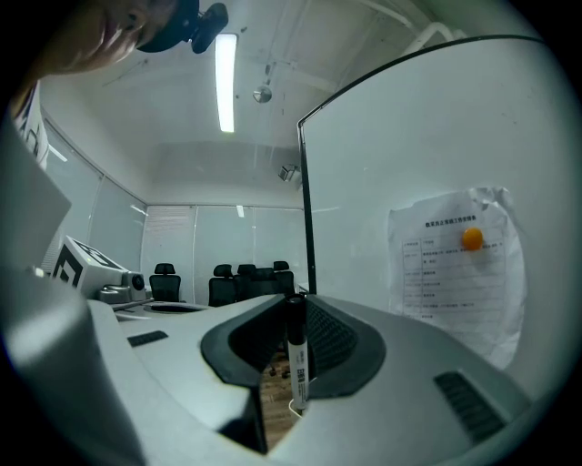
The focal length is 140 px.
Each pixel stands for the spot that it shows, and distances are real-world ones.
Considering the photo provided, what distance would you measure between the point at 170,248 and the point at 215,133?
2.415 metres

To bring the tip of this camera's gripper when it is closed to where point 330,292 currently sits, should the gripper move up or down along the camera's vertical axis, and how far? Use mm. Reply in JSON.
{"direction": "down", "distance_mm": 71}

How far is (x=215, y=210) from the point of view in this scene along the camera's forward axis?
247.4 cm

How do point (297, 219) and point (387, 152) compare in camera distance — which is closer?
point (387, 152)

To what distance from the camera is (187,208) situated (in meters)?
2.303

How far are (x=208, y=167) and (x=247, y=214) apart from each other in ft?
4.550

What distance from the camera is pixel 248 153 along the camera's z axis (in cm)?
278.6

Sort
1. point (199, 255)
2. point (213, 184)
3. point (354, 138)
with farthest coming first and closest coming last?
point (213, 184) → point (199, 255) → point (354, 138)

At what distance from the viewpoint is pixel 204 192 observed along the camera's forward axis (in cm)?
244.2

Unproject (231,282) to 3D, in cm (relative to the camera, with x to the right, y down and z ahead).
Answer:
(-86.7, 72.7, 172.6)

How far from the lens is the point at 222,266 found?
1.758 meters

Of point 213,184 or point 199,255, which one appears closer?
point 199,255

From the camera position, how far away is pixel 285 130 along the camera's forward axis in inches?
91.01

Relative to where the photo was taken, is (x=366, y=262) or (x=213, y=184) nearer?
(x=366, y=262)

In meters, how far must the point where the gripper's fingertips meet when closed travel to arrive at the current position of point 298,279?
2.767

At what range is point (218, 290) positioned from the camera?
64.82 inches

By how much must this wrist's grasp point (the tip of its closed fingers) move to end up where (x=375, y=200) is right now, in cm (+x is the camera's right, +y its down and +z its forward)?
(14.3, -10.2, 10.3)

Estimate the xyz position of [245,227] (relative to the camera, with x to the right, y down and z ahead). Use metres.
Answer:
(-0.950, -0.056, 2.606)

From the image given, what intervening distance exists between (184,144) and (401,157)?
12.807 feet

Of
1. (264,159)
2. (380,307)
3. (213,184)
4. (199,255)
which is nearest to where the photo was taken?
(380,307)

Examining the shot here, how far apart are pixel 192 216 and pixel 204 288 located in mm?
1388

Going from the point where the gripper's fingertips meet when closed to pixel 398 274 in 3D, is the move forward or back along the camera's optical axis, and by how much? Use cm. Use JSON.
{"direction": "forward", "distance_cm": 6.3}

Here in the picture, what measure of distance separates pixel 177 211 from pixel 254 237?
5.429 ft

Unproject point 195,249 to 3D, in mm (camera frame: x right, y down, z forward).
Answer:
(-1839, 373, 2232)

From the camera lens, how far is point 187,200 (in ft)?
7.597

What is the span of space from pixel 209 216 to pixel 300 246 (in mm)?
1933

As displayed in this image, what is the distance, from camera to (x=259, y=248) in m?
2.610
